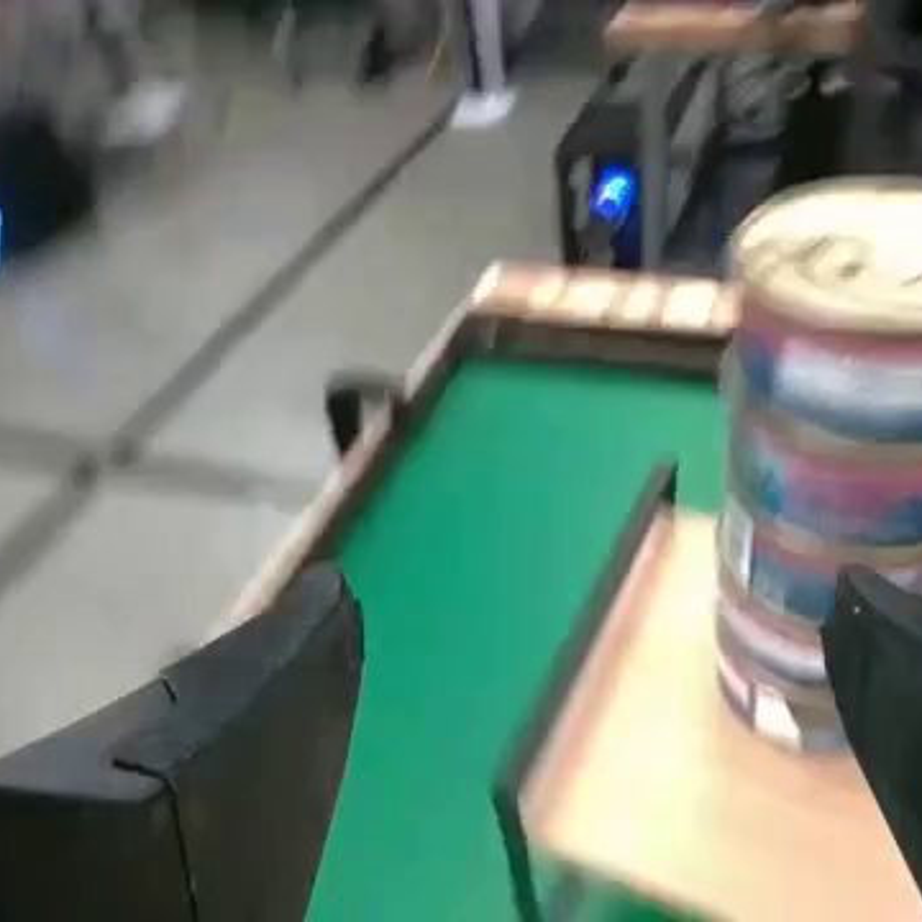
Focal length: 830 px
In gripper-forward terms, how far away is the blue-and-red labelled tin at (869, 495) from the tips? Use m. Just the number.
0.128
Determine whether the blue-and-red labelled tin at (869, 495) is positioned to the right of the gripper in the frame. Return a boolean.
True
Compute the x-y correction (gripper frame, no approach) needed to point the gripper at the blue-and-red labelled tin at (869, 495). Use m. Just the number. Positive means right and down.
0.093, 0.034
